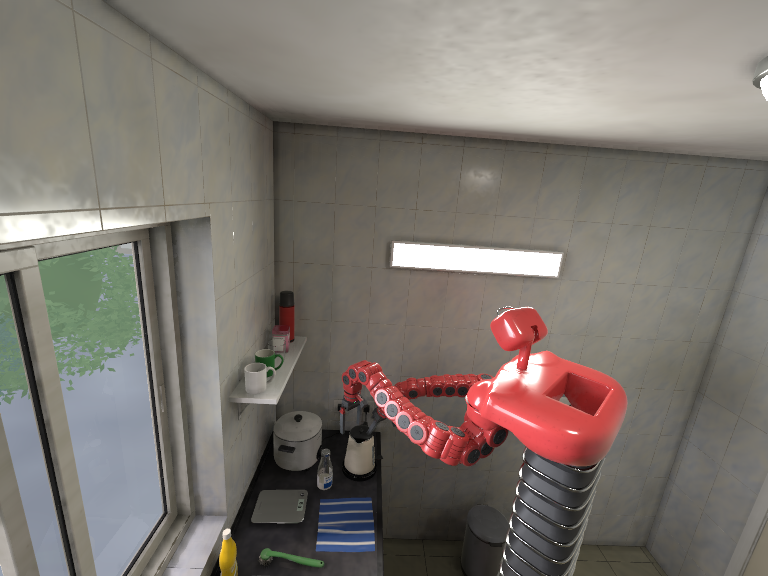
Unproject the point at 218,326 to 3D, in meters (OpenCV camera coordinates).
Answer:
(-0.562, 0.131, 1.188)

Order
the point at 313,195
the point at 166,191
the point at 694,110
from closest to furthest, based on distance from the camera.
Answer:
the point at 166,191 → the point at 694,110 → the point at 313,195

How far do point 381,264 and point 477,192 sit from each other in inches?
23.88

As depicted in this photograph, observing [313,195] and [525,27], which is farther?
[313,195]

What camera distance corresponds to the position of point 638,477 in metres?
2.246

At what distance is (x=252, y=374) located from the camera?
1.311 meters

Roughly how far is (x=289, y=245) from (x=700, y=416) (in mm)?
2565

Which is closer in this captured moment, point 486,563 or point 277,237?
point 277,237

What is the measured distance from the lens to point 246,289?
1.437 metres

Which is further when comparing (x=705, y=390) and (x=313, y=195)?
(x=705, y=390)

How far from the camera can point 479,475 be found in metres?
2.212

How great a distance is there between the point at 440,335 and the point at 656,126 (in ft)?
4.195

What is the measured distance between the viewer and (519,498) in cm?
121.3

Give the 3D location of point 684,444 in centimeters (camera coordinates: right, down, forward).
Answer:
(185.3, 96.5, 215.6)

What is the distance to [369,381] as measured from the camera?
51.53 inches

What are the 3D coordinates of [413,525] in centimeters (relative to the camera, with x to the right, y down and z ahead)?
(19.4, 156.4, 230.3)

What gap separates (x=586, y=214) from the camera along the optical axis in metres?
1.801

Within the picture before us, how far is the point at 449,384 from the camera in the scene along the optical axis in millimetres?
1596

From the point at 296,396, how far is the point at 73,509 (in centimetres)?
127.0

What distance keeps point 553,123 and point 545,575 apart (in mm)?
1585

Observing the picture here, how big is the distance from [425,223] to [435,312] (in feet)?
1.599

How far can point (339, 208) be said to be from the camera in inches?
69.43

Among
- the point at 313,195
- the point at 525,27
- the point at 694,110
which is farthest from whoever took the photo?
the point at 313,195
